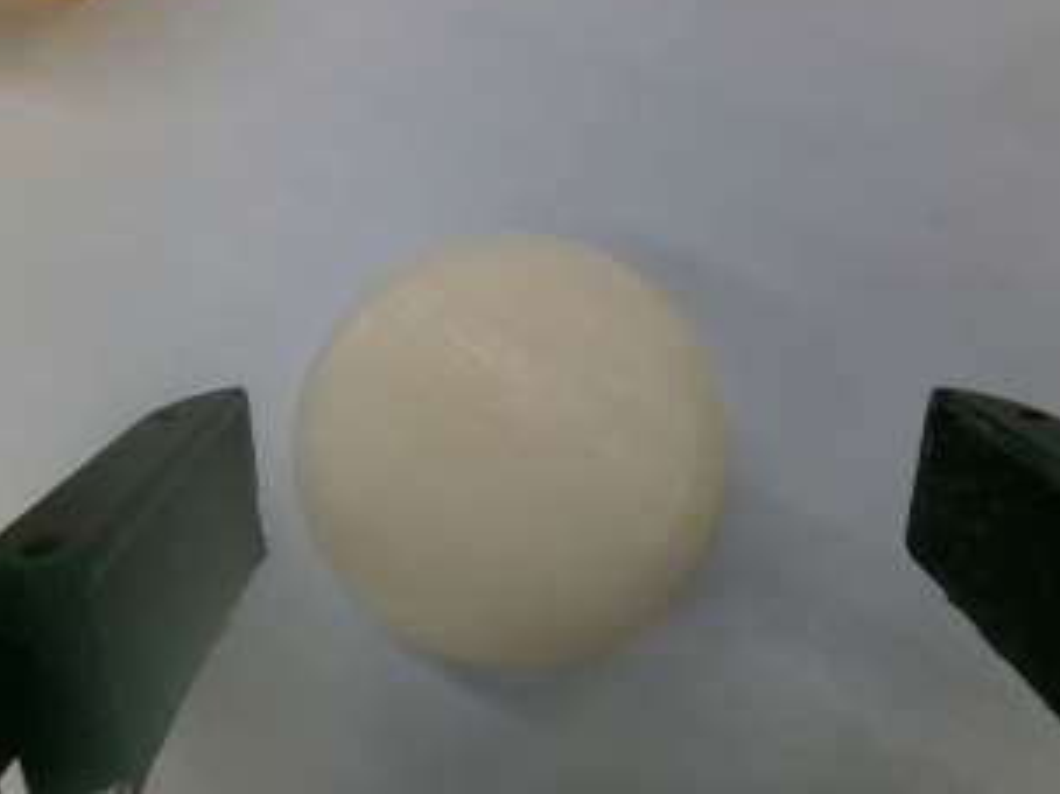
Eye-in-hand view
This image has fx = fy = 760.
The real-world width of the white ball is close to 6 cm.
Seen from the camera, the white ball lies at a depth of 11 cm.
